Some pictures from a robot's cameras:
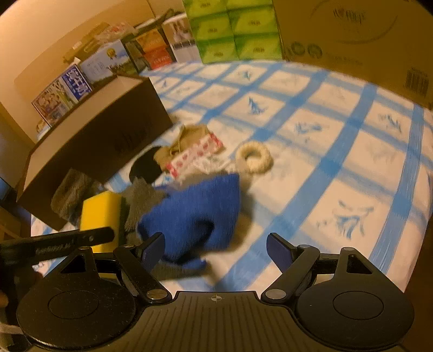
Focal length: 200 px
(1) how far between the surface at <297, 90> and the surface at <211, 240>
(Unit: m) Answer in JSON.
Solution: {"result_m": 0.334}
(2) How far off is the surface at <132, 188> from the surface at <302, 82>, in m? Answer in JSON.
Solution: {"result_m": 0.385}
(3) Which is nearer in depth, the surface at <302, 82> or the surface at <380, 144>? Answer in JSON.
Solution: {"result": "surface at <380, 144>"}
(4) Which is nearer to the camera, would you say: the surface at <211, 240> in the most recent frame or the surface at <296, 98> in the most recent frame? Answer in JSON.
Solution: {"result": "surface at <211, 240> in the most recent frame"}
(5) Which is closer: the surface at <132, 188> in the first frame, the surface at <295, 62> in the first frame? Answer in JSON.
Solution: {"result": "surface at <132, 188> in the first frame"}
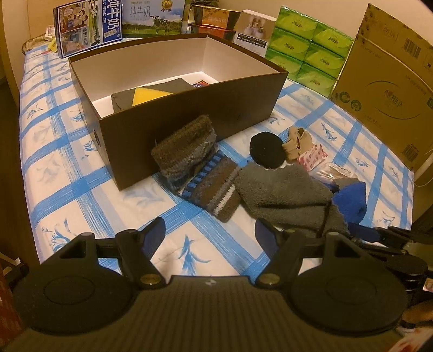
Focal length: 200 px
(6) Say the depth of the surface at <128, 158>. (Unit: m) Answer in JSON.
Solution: {"result_m": 0.222}
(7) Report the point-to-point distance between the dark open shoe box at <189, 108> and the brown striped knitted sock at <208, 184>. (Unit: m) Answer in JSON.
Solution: {"result_m": 0.099}
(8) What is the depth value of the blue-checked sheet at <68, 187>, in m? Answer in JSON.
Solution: {"result_m": 0.238}
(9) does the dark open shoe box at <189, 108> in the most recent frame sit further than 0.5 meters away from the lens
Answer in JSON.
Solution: {"result": false}
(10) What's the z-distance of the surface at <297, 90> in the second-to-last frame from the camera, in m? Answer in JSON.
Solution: {"result_m": 0.349}
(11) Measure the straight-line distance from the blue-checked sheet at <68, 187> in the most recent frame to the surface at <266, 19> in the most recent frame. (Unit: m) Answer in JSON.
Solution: {"result_m": 0.740}
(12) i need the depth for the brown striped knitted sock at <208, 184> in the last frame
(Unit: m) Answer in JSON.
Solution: {"result_m": 0.263}
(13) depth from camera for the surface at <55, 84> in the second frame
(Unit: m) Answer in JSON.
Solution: {"result_m": 0.401}
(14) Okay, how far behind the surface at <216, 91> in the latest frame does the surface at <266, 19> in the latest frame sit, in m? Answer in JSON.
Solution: {"result_m": 0.287}
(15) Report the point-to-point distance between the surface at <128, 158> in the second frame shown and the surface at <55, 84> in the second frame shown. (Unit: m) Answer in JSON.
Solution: {"result_m": 0.447}
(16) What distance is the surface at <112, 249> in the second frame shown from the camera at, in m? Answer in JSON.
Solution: {"result_m": 0.084}
